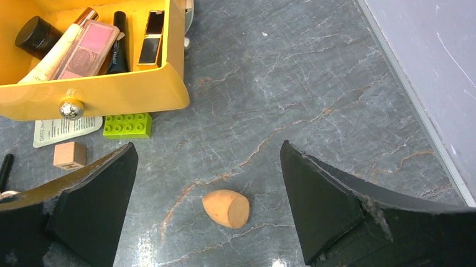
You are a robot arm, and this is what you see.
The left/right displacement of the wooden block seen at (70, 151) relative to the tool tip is 189 millimeters left.
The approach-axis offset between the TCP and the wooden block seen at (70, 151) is 113 millimeters.
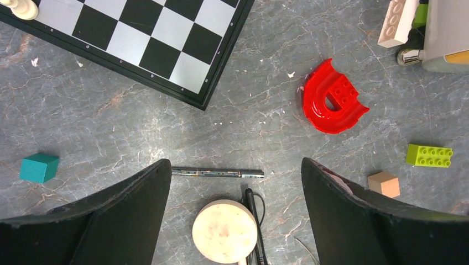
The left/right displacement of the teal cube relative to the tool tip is 223 millimeters left.
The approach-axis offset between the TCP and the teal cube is 64 millimeters.
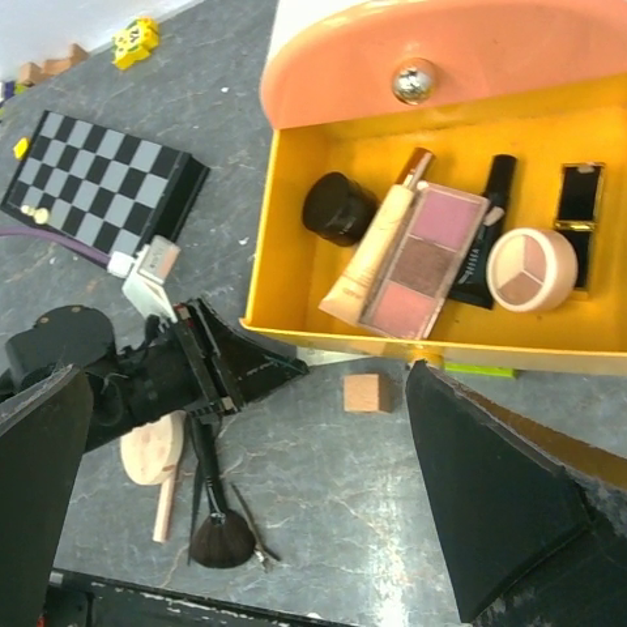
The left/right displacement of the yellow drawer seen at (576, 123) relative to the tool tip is 202 millimeters right.
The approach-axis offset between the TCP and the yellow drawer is 230 millimeters.
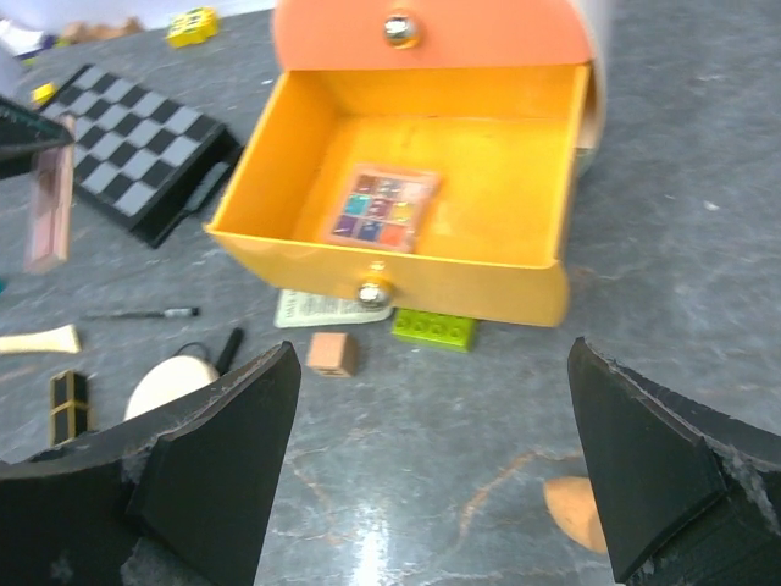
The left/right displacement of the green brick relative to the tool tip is 2 millimeters right.
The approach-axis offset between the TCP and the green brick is 167 millimeters.
